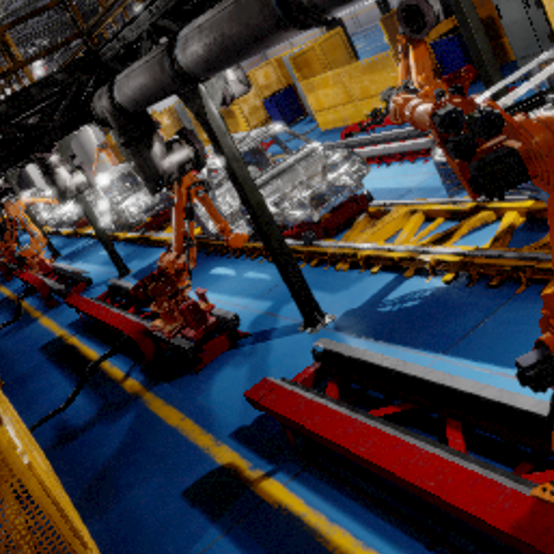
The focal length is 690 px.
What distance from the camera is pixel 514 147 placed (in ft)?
11.5

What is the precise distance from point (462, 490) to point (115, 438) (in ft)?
16.8

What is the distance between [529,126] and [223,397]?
17.4 ft

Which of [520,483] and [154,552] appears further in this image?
[154,552]

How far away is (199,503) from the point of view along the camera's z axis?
248 inches

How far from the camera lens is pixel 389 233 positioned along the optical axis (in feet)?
32.5

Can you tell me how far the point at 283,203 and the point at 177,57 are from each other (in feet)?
15.6

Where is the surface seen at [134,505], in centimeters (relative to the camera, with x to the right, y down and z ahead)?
(-144, 225, 672)

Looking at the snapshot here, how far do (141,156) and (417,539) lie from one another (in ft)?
18.0

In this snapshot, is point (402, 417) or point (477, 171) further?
point (402, 417)

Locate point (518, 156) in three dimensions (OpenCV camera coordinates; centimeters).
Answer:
(112, -58, 348)

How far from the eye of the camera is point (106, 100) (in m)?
8.06

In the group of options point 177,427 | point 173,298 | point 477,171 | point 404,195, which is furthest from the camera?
point 404,195

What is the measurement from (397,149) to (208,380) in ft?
21.0

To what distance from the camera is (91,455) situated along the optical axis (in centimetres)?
811

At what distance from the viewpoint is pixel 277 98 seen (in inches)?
894

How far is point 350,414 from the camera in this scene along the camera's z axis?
5.78 m

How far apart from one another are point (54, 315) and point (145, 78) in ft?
32.1

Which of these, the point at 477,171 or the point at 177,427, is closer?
the point at 477,171

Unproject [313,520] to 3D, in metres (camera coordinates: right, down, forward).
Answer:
(0.24, 1.87, 5.44)

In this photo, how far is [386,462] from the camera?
15.4ft

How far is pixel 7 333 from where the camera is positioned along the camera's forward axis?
16.0 meters

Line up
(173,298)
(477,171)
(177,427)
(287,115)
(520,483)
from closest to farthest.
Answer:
(477,171) → (520,483) → (177,427) → (173,298) → (287,115)
